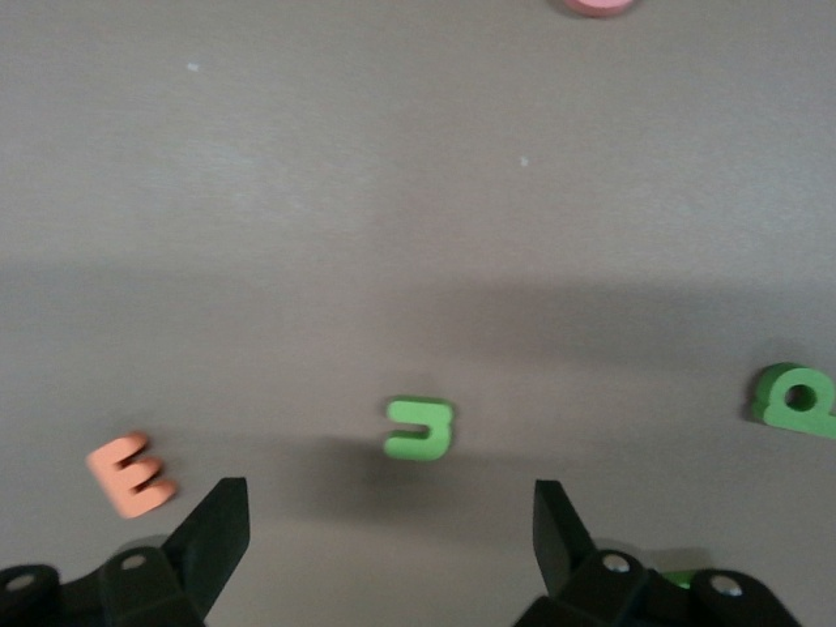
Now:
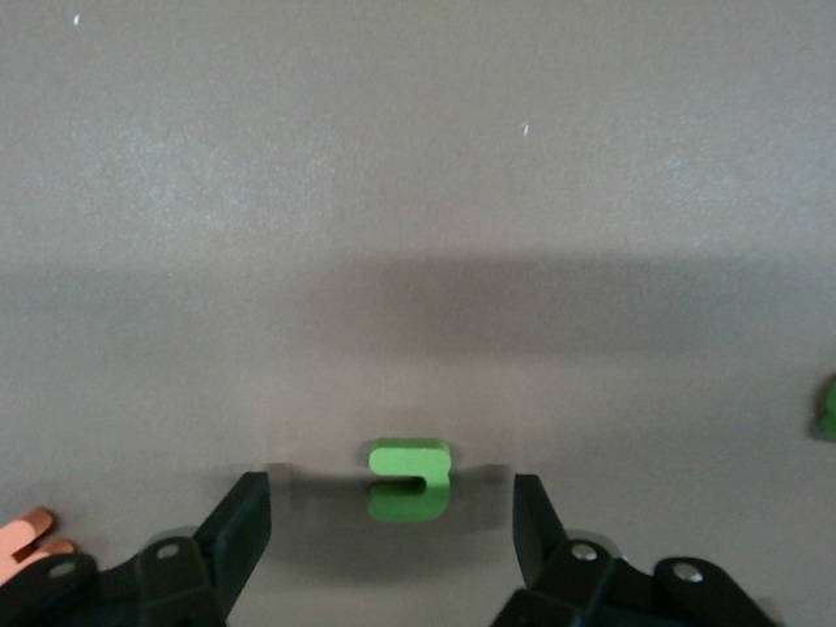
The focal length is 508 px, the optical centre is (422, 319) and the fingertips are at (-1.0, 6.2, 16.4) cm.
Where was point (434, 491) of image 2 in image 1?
[437, 437]
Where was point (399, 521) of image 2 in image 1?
[407, 459]
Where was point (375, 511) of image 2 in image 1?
[389, 449]
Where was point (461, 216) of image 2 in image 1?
[470, 226]
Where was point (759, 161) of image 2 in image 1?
[708, 195]
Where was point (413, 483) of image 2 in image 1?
[420, 431]
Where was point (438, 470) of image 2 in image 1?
[442, 421]
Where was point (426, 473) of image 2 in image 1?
[432, 423]
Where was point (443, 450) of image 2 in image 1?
[446, 405]
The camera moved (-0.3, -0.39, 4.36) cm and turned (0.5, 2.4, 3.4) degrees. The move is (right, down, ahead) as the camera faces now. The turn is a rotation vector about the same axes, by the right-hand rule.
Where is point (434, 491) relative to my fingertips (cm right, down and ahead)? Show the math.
Match in image 1: (437, 437)
Lens distortion: small
With the camera's turn undone = (437, 437) rotated by (-0.5, -2.4, -3.4) degrees = (423, 441)
Shift in y = 441 − 491 = -50 px
Pixels from centre = 441 − 319 = 122 px
Depth = (focal length × move down − pixels from centre × move ahead) ÷ shift = (508 × (-0.39) − 122 × 4.36) ÷ (-50) = (-198.12 − 531.92) ÷ (-50) = -730.04 ÷ (-50) = 14.6 cm
Right of the camera = (x − centre x) × depth ÷ focal length = (434 − 422) × 14.6 ÷ 508 = 0.3 cm
Down from the camera = (y − centre y) × depth ÷ focal length = (491 − 319) × 14.6 ÷ 508 = 4.9 cm
From the fingertips = (right, down, depth) − fingertips = (0.3, 4.9, 14.6) − (-1.0, 6.2, 16.4) = (1.3, -1.3, -1.8) cm
Between the fingers? maybe
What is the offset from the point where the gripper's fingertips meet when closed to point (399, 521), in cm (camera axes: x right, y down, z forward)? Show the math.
Match in image 1: (407, 459)
Lens distortion: small
With the camera's turn undone = (407, 459) rotated by (-0.5, -2.4, -3.4) degrees = (394, 465)
Shift in y = 465 − 521 = -56 px
Pixels from centre = 465 − 319 = 146 px
Depth = (focal length × move down − pixels from centre × move ahead) ÷ shift = (508 × (-0.39) − 146 × 4.36) ÷ (-56) = (-198.12 − 636.56) ÷ (-56) = -834.68 ÷ (-56) = 14.9 cm
Right of the camera = (x − centre x) × depth ÷ focal length = (399 − 422) × 14.9 ÷ 508 = -0.7 cm
Down from the camera = (y − centre y) × depth ÷ focal length = (521 − 319) × 14.9 ÷ 508 = 5.9 cm
From the fingertips = (right, down, depth) − fingertips = (-0.7, 5.9, 14.9) − (-1.0, 6.2, 16.4) = (0.3, -0.3, -1.5) cm
Between the fingers? yes
